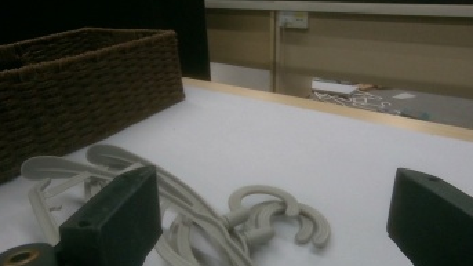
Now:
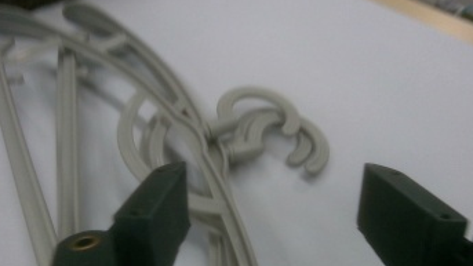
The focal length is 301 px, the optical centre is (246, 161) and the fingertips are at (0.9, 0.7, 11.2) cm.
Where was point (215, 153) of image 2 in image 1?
[235, 240]
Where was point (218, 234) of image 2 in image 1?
out of view
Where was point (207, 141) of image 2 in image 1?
[227, 229]
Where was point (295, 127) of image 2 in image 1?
[296, 210]
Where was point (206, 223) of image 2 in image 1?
out of view
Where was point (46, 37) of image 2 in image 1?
[75, 173]
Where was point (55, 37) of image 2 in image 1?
[87, 171]
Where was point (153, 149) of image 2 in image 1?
[181, 246]
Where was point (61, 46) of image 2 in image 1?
[88, 177]
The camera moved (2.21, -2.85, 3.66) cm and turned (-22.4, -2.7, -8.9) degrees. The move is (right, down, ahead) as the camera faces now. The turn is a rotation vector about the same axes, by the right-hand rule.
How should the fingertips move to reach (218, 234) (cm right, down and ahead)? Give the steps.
Same point in image 1: out of view, so can't triangulate
Estimated depth ≈ 18.4 cm
Right of the camera = (x - centre x) × depth / focal length = (218 - 246) × 18.4 / 301 = -1.7 cm
Down from the camera = (y - centre y) × depth / focal length = (234 - 161) × 18.4 / 301 = 4.5 cm
Offset = (right, down, depth) - fingertips = (-1.7, 4.5, 18.4) - (0.9, 0.7, 11.2) = (-2.6, 3.8, 7.2) cm
Between the fingers? no
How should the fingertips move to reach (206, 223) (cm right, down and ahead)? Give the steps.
Same point in image 1: out of view, so can't triangulate
Estimated depth ≈ 18.2 cm
Right of the camera = (x - centre x) × depth / focal length = (206 - 246) × 18.2 / 301 = -2.4 cm
Down from the camera = (y - centre y) × depth / focal length = (223 - 161) × 18.2 / 301 = 3.7 cm
Offset = (right, down, depth) - fingertips = (-2.4, 3.7, 18.2) - (0.9, 0.7, 11.2) = (-3.3, 3.0, 7.0) cm
Between the fingers? no
